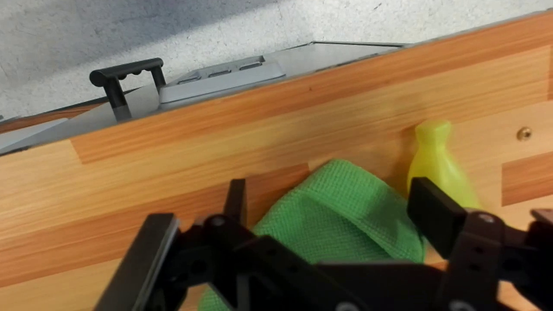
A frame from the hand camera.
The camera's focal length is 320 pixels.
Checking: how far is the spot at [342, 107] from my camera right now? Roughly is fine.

About 0.16 m.

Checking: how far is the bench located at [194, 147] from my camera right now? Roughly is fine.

About 0.17 m.

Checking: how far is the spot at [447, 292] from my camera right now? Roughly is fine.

About 0.07 m.

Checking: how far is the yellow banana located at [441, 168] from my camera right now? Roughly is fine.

About 0.15 m.

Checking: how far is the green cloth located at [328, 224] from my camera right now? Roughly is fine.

About 0.16 m.

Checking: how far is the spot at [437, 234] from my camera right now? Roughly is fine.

About 0.13 m.

